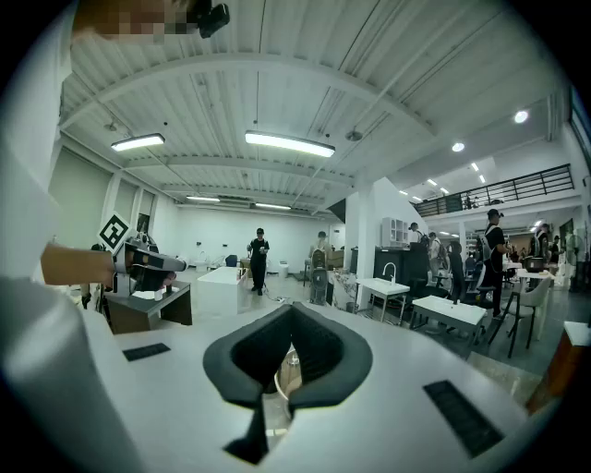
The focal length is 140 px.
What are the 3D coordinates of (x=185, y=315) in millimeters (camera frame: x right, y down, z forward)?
(-1324, 996, 1324)

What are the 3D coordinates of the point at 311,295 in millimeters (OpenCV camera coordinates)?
(429, 1365, 2989)

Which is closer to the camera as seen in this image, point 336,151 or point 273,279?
point 336,151

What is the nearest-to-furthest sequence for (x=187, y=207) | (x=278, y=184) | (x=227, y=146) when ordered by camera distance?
(x=227, y=146)
(x=278, y=184)
(x=187, y=207)

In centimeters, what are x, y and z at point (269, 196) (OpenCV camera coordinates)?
(-75.8, -124.3, 438.0)

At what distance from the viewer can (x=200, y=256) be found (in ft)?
16.497

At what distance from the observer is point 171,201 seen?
4.394 metres

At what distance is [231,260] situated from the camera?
4.269 meters

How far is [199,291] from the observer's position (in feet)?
6.925

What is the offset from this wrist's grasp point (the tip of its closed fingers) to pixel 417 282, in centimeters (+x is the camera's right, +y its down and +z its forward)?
(177.4, 61.8, 141.7)

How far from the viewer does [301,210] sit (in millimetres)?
5661

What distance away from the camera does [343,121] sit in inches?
58.96

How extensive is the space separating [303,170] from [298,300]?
2.976 meters

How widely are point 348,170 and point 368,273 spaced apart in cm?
217.1

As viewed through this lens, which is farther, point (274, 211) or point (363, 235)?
point (274, 211)

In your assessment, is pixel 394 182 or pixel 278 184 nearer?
pixel 278 184

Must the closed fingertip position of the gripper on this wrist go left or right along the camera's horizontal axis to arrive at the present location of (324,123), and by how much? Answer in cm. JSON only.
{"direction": "right", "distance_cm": 44.2}

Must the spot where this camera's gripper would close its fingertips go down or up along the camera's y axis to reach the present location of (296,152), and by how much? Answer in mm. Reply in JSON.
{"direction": "up", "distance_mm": 1562}

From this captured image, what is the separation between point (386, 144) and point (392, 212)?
2.601 metres

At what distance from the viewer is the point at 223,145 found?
2103mm

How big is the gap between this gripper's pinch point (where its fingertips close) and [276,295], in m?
3.667

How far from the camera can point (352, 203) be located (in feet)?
11.374

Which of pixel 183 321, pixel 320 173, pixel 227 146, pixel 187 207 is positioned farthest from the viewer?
pixel 187 207

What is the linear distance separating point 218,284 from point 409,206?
605.0 cm

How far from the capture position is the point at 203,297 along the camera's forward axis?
211.4 cm

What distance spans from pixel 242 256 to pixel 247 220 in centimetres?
148.5

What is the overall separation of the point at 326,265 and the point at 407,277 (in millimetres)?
1567
